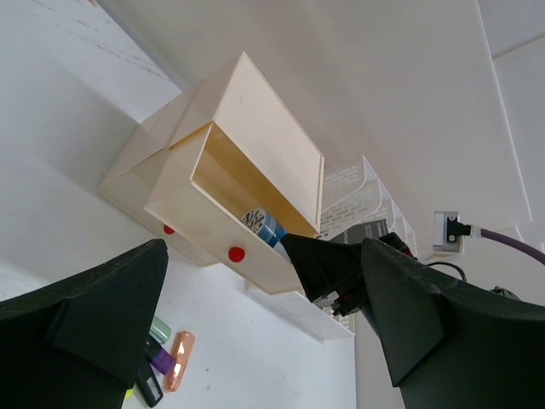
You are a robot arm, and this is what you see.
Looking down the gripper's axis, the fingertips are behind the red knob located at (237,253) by 5 in.
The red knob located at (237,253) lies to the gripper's left.
